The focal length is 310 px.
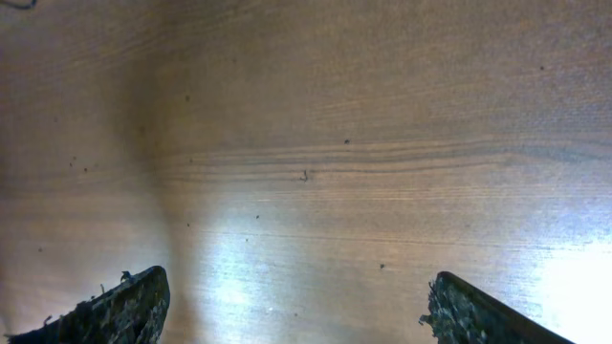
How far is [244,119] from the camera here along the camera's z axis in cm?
34.8

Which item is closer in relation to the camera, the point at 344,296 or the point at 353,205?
the point at 353,205

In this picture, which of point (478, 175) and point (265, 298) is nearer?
point (478, 175)

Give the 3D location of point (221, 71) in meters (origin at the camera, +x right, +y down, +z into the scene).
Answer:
(-0.091, -0.111, 0.344)

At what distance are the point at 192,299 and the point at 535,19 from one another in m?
0.514

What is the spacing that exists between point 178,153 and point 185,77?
97 millimetres

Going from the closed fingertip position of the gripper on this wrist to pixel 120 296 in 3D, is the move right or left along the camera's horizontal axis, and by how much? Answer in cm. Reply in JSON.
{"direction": "left", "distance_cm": 4.2}

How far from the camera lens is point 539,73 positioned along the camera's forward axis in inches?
9.06

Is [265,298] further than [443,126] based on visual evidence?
Yes

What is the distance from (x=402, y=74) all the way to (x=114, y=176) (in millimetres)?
434

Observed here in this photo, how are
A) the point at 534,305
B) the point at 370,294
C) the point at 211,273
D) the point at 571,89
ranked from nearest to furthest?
the point at 571,89
the point at 534,305
the point at 370,294
the point at 211,273

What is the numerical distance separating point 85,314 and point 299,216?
290mm

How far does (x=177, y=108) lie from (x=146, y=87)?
5.6cm

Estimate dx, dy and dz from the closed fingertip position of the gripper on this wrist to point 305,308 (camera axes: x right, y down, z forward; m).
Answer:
(0.003, 0.133, 0.284)

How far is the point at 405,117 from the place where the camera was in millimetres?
277

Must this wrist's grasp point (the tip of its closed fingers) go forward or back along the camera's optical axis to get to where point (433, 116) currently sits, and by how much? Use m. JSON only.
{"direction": "forward", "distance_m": 0.173}

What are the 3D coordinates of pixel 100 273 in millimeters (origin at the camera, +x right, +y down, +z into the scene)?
(-365, 185, 555)

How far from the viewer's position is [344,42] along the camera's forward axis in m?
0.283

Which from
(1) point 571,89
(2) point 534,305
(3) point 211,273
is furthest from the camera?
(3) point 211,273

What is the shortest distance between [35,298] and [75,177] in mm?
400

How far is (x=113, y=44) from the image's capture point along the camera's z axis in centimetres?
40.3

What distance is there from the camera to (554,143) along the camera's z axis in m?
0.237

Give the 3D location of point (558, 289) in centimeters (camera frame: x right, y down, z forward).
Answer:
(21.7, 10.0, 26.1)

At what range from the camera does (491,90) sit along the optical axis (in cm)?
24.6

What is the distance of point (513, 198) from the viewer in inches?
10.14

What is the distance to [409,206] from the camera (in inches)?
11.65

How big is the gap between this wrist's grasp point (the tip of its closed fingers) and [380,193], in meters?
0.223
